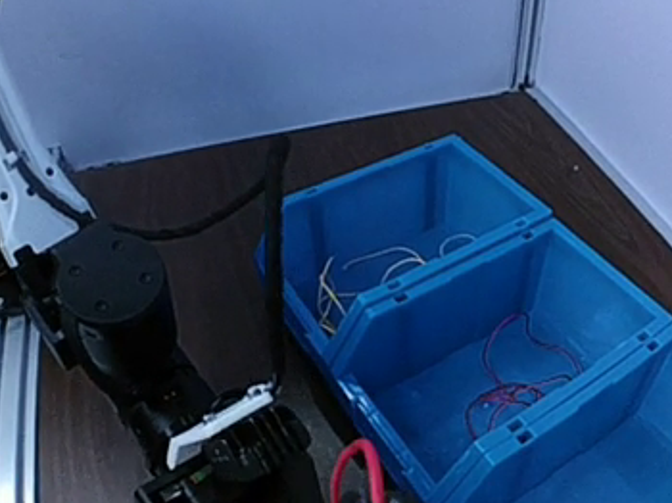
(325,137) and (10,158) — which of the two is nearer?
(10,158)

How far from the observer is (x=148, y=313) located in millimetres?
310

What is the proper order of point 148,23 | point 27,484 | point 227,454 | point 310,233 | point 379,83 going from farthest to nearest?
1. point 379,83
2. point 148,23
3. point 310,233
4. point 27,484
5. point 227,454

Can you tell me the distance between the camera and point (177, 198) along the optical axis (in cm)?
79.3

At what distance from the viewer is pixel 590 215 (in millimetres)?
740

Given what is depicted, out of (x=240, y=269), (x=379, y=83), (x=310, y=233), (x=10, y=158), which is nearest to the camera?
(x=10, y=158)

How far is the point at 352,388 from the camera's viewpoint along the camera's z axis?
0.518 meters

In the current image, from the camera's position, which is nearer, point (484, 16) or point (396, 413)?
point (396, 413)

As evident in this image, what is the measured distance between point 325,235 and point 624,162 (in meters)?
0.435

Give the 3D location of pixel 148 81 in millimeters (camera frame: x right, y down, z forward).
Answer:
(-257, -227, 844)

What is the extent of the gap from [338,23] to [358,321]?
0.508 meters

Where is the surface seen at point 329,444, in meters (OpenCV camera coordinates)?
(-0.007, 0.165, 0.543)

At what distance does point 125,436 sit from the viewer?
550 millimetres

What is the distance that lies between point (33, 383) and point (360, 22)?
62.7 cm

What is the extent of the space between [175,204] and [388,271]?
0.282 meters

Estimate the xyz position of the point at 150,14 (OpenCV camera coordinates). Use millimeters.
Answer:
(-242, -300, 779)

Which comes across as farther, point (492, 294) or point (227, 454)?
point (492, 294)

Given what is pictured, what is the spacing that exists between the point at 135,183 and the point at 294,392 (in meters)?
0.384

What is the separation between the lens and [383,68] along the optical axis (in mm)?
929

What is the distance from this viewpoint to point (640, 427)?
1.730 ft

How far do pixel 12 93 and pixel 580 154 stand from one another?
70.7 cm

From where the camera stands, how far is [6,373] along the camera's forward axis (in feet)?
1.959

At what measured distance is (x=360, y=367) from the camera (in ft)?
1.756
